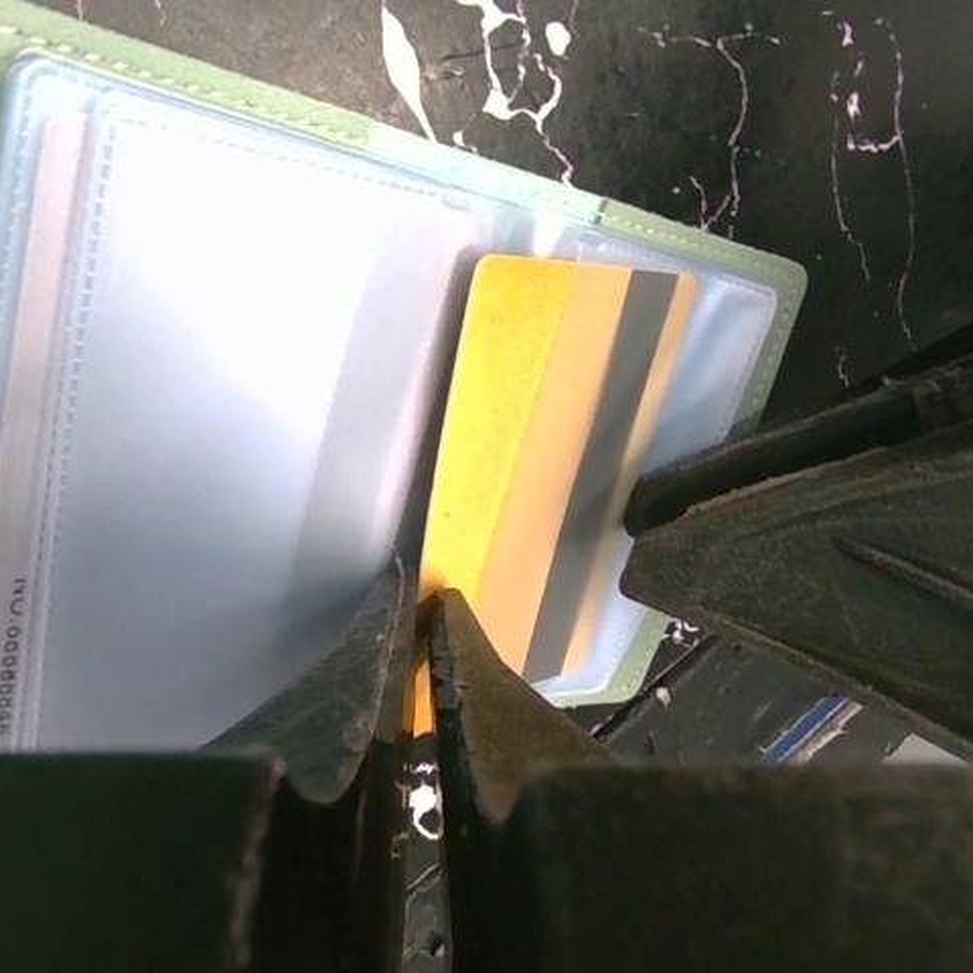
Depth to the sage-green card holder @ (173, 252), please. Round it.
5 inches.

Is the sage-green card holder located on the left relative to the gripper in this image?
Yes.

